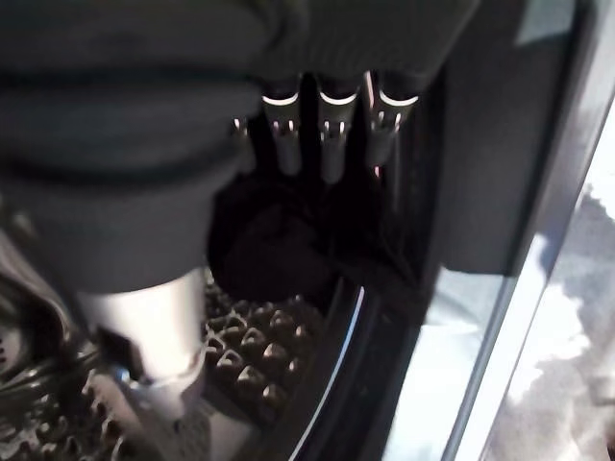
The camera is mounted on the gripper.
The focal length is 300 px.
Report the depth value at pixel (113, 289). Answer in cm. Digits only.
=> 7.4
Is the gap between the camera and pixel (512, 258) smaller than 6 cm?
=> nope
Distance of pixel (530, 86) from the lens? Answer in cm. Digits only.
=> 11.5
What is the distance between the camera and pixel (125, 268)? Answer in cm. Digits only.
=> 7.1
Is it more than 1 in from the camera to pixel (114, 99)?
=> yep
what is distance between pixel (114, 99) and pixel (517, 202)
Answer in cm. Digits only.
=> 14.7
